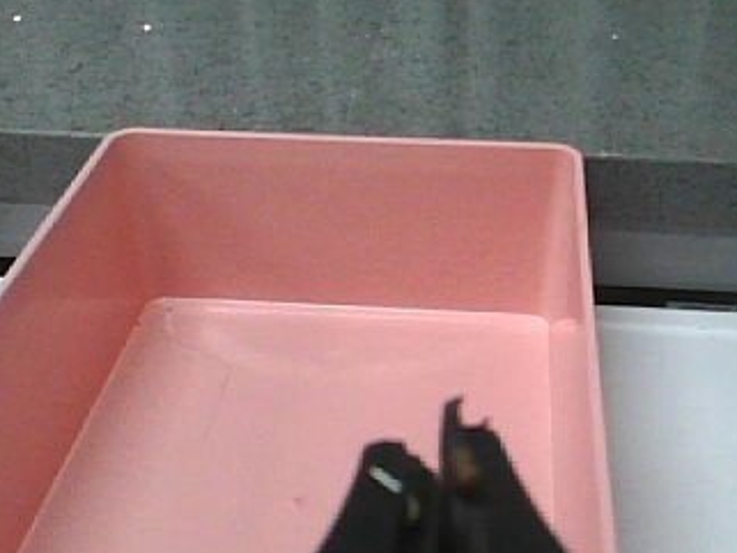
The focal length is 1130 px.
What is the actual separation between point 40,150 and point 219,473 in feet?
0.69

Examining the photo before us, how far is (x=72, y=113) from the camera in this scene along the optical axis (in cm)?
62.0

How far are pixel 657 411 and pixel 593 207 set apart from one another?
4.46 inches

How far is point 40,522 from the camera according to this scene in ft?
1.61

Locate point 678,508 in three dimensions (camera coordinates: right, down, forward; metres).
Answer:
(0.135, 0.101, 0.495)

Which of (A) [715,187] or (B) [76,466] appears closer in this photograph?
(B) [76,466]

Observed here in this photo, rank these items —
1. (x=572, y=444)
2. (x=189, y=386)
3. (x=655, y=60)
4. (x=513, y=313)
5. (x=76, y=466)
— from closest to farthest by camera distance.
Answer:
1. (x=572, y=444)
2. (x=76, y=466)
3. (x=189, y=386)
4. (x=513, y=313)
5. (x=655, y=60)

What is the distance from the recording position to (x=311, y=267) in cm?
60.4

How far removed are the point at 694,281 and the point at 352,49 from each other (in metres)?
0.25

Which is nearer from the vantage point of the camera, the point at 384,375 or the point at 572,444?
the point at 572,444

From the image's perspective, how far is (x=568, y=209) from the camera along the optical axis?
0.53 m

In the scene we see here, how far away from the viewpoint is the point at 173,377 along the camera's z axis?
0.57 m

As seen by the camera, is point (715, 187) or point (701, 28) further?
point (701, 28)

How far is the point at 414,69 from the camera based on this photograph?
67.0 cm

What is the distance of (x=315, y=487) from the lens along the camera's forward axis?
0.50 metres

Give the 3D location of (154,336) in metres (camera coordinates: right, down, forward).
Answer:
(-0.111, 0.031, 0.597)

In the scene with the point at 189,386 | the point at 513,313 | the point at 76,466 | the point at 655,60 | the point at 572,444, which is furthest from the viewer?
the point at 655,60

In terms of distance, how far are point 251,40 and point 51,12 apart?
0.470 ft

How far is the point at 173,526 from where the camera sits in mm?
486

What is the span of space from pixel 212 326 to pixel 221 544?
15.3 cm

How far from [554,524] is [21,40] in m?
0.45

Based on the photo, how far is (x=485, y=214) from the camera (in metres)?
0.57

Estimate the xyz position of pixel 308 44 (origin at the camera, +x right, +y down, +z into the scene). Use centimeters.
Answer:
(-3.7, -14.5, 70.3)
